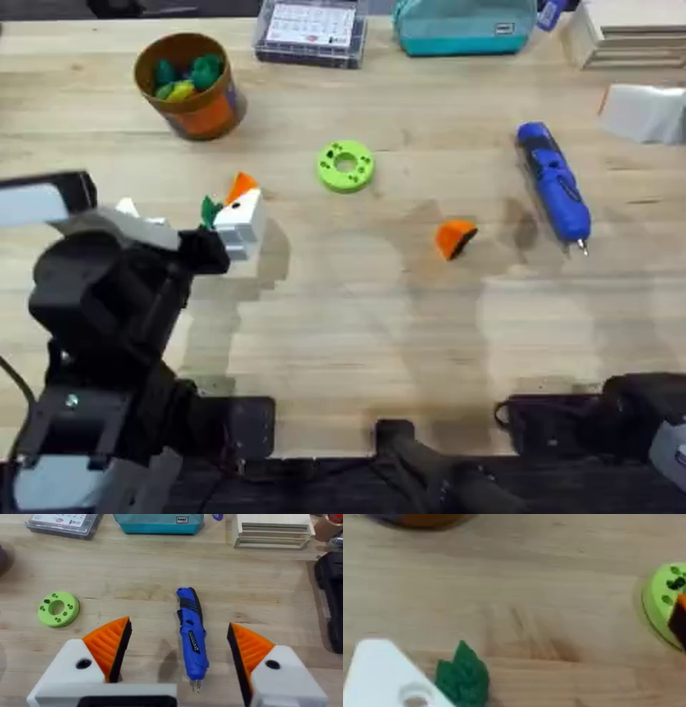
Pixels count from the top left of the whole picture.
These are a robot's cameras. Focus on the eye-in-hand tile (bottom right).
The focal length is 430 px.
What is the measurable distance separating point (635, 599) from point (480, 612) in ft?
0.463

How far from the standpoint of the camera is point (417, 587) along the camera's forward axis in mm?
326

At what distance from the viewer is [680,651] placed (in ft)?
1.198

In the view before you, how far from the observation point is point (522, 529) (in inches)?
15.65

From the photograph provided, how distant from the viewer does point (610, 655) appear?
1.124 feet

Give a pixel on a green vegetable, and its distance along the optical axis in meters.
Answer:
[464,688], 0.264 meters

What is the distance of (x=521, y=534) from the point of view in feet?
1.289

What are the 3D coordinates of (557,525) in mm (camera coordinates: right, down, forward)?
(40, -81, 414)

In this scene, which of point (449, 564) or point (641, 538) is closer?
point (449, 564)

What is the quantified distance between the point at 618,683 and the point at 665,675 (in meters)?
0.042

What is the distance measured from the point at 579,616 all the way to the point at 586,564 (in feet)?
0.199

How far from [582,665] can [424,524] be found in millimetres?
170

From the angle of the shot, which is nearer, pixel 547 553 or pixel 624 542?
pixel 547 553

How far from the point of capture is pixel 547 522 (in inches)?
16.26

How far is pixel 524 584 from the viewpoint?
0.359m

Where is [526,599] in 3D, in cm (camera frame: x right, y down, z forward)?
(1.0, -0.9, 35.0)

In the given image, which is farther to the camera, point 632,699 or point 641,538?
point 641,538

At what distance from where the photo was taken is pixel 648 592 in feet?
1.235
